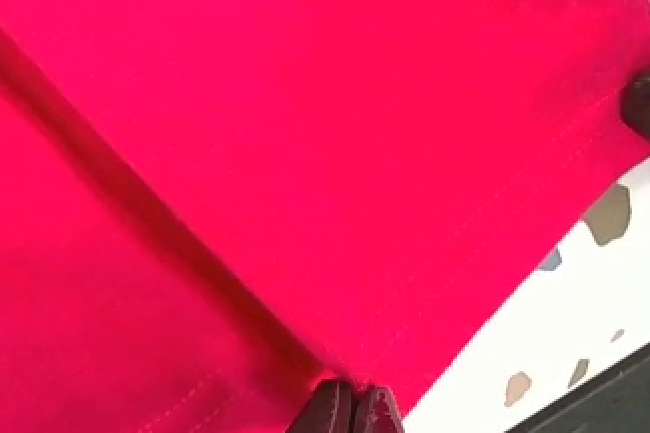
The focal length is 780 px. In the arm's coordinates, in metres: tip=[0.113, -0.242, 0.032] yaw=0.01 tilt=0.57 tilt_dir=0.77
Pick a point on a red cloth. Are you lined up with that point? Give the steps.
Red cloth: pixel (348, 13)
Where the gripper would land: (323, 355)
Error right in the picture ≈ 0.009 m
Error up in the picture ≈ 0.067 m
Picture right, in the arm's axes = (cos(yaw), sin(yaw)) = (cos(0.01), sin(0.01)) = (1.000, 0.010)
Picture up, in the arm's axes = (-sin(yaw), cos(yaw)) = (-0.010, 1.000)
Move = error right * picture right + error up * picture up = 0.009 * (1.000, 0.010) + 0.067 * (-0.010, 1.000) = (0.008, 0.067) m
Goal = tip + move = (0.113, -0.242) + (0.008, 0.067) = (0.121, -0.175) m
Length of the move = sqrt(0.008^2 + 0.067^2) = 0.067 m
Lined up (within 0.02 m)? 0.067 >= 0.02, so no
